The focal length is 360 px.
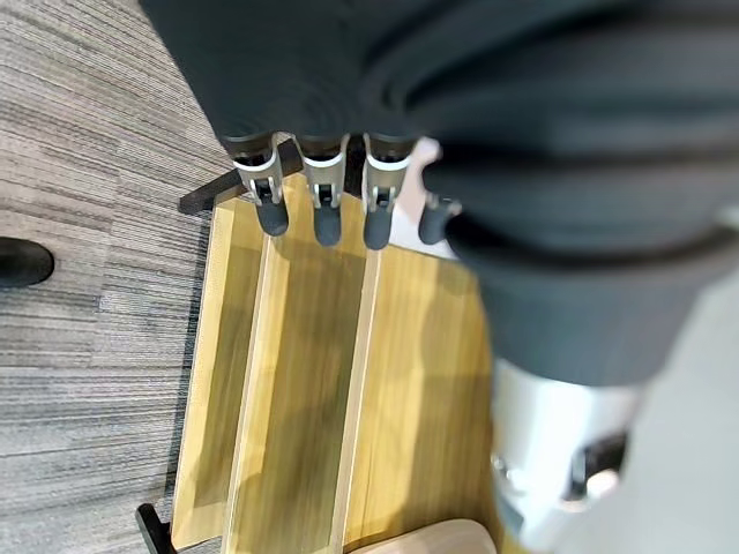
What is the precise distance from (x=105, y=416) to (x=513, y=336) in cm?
65.2

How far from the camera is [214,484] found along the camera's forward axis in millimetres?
538

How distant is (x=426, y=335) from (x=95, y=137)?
1.774ft

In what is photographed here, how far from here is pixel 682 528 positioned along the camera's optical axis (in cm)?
29.2

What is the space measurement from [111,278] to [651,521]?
2.293 feet

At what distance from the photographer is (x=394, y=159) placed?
12.6cm

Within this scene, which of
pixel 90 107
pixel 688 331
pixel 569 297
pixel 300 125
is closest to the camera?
pixel 569 297

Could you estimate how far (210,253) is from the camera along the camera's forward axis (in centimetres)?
52.9

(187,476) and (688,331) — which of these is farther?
(187,476)

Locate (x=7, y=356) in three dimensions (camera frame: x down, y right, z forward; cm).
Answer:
(7.3, -47.7, 45.9)

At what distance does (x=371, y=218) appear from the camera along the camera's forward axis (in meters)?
0.17

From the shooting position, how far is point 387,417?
301 mm

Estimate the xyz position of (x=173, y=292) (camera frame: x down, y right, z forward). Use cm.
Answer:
(-1.1, -32.7, 58.1)

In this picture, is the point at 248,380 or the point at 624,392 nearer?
the point at 624,392

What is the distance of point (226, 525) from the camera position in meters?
0.39

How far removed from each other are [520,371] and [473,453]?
0.35 meters

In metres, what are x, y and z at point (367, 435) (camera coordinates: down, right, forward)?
(0.109, -0.007, 0.286)

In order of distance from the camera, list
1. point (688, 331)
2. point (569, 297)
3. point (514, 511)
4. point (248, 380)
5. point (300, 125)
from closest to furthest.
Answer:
point (569, 297), point (300, 125), point (514, 511), point (688, 331), point (248, 380)

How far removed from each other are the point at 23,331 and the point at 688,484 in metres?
0.75

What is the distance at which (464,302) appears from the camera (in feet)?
1.19

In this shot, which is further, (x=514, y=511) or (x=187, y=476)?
(x=187, y=476)

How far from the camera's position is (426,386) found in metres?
0.33

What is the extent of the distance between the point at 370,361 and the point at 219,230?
372 millimetres
